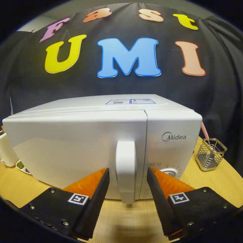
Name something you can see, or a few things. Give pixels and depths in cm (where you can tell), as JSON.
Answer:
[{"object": "microwave", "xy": [99, 135], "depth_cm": 11.5}, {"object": "wooden table", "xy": [224, 182]}]

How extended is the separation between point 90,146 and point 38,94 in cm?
74.9

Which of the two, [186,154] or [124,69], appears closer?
[186,154]

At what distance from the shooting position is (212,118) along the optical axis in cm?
47.9

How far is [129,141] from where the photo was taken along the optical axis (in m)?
0.12

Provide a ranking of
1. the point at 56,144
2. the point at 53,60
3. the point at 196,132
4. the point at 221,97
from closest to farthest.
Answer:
the point at 196,132 → the point at 56,144 → the point at 221,97 → the point at 53,60

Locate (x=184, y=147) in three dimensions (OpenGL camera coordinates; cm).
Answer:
(7.5, -3.5, -11.4)

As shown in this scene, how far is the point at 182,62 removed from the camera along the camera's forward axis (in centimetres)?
46.4

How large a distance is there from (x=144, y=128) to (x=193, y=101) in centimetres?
56.6

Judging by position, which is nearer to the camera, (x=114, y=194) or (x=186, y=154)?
(x=186, y=154)

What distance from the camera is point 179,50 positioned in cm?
44.4

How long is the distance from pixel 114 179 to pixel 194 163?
31.7 centimetres

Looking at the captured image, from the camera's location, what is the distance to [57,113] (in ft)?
0.42

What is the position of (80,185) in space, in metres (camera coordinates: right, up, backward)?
(-0.042, -0.072, -0.086)

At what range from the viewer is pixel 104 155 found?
125 millimetres

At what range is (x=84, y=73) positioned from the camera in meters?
0.54

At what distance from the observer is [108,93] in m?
0.57

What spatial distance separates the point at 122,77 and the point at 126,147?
52.0 centimetres
